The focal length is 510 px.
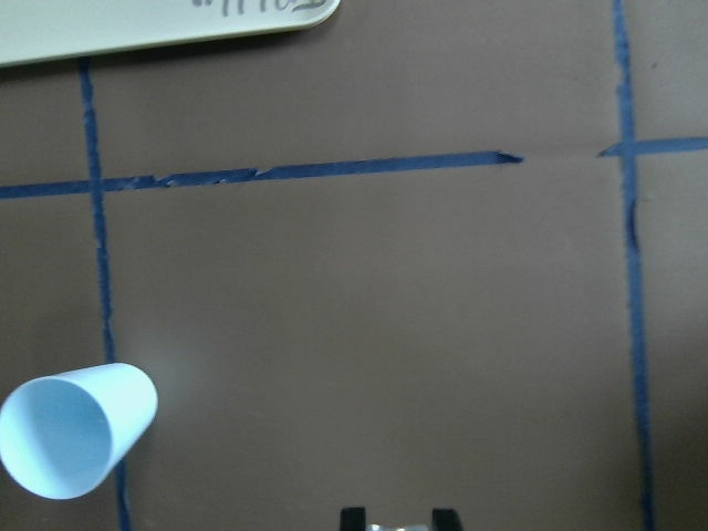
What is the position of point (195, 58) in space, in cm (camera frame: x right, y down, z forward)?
(-12.0, -15.4, 38.2)

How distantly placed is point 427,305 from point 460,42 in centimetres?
19.2

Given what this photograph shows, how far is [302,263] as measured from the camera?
0.38 meters

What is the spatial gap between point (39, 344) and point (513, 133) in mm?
397

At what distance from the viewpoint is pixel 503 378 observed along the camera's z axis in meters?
0.38

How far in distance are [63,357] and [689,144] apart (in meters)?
0.49

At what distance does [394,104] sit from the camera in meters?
0.37

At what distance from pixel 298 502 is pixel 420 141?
28.7 centimetres

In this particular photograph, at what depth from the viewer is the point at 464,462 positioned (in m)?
0.38

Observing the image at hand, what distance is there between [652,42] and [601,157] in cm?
8.7

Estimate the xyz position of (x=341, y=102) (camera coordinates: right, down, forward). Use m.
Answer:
(-0.010, -0.118, 0.375)

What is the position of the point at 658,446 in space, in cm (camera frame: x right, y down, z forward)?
(21.9, 13.2, 36.8)

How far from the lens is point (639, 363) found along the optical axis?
36.7 centimetres

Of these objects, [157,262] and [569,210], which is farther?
[157,262]

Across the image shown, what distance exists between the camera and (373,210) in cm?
37.7

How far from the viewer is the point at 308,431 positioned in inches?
15.25

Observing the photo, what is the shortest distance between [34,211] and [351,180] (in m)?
0.25

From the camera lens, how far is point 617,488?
1.217 ft

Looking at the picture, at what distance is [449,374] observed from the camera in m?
0.38

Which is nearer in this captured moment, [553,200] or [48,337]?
[553,200]

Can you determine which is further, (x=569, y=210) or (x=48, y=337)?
(x=48, y=337)
